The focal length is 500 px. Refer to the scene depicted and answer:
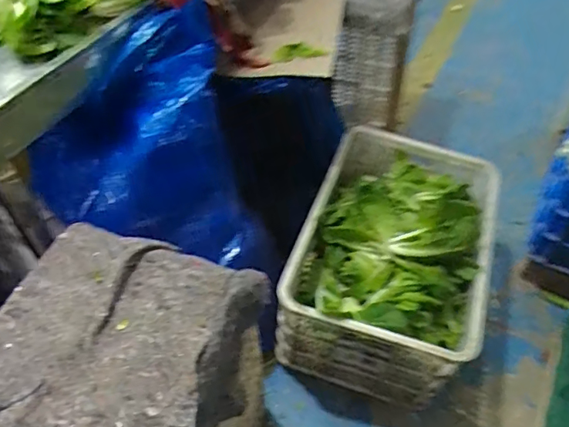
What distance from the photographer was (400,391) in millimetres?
1147

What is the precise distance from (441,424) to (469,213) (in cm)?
50.0

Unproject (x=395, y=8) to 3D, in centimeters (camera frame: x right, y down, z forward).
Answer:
(27.0, -49.7, 120.4)

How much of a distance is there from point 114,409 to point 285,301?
0.450 m

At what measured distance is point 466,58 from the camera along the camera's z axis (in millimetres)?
1717

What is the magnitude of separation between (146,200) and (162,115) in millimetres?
177

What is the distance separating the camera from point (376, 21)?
123.1 cm

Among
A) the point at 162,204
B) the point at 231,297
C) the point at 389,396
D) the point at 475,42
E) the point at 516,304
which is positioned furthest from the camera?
the point at 475,42

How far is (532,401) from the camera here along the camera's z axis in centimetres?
117.8

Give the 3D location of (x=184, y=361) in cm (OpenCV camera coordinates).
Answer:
(-13.9, 20.5, 69.0)

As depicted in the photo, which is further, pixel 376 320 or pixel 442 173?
pixel 442 173

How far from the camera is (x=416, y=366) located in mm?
1036

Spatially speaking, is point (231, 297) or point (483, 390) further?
point (483, 390)

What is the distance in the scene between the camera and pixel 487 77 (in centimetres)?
172.9

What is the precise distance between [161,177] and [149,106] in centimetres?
14.1

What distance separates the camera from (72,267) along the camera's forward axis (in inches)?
30.90

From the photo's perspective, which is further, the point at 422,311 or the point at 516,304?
the point at 516,304

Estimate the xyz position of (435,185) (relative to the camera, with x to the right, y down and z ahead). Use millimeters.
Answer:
(392, -73, 1294)

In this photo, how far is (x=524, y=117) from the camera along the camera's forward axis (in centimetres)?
180.9

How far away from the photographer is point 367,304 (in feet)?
3.603

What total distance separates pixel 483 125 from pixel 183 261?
4.361 feet

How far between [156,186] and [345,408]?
28.12 inches

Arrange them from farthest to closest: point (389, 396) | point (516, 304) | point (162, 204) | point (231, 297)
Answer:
point (516, 304), point (389, 396), point (162, 204), point (231, 297)
